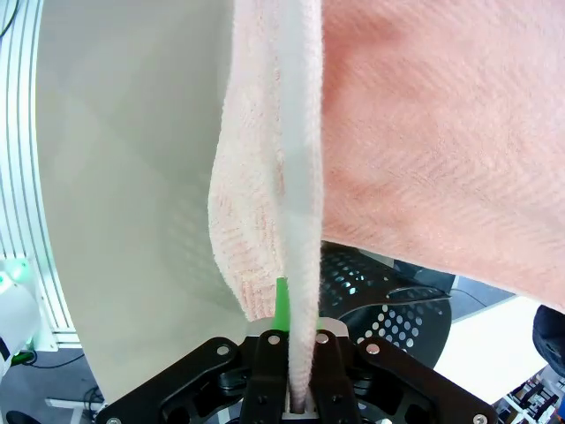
Q: what depth is the surface at (x=526, y=322) at
Answer in mm.
A: About 878 mm.
Q: Could you tell me how far apart the surface at (x=168, y=196) and the surface at (x=371, y=331) really are? Answer in mm.
A: About 437 mm.
Q: What's the distance to the surface at (x=84, y=194) from the camera position? Answer in mm.
A: About 407 mm.
Q: Estimate the distance between the camera and the surface at (x=541, y=359). Answer in mm.
A: About 1071 mm.
Q: how much further is the surface at (x=36, y=268) than the surface at (x=97, y=148) from the cam
Answer in mm.
A: About 138 mm.
Q: Which one is more in the foreground, the surface at (x=371, y=331) or the surface at (x=168, y=196)?
A: The surface at (x=168, y=196).
